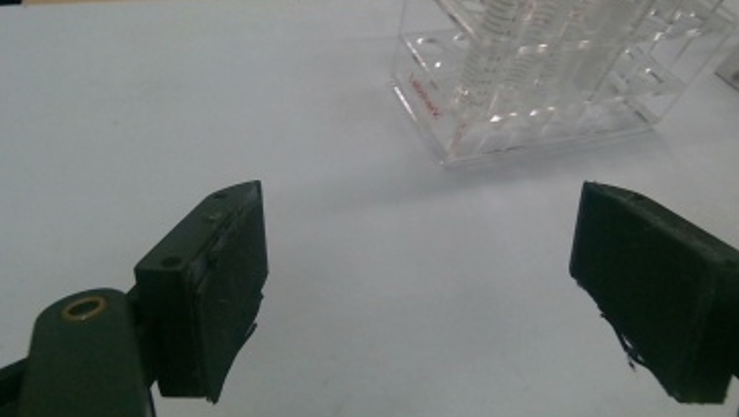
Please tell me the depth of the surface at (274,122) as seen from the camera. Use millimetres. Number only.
243
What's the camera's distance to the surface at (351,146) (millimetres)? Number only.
238
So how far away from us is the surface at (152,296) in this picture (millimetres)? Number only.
66
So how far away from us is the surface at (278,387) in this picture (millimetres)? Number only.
154
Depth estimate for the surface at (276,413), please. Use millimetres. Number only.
149
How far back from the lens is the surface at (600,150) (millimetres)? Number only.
259
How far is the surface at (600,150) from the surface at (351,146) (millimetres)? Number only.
149
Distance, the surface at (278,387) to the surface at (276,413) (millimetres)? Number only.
9
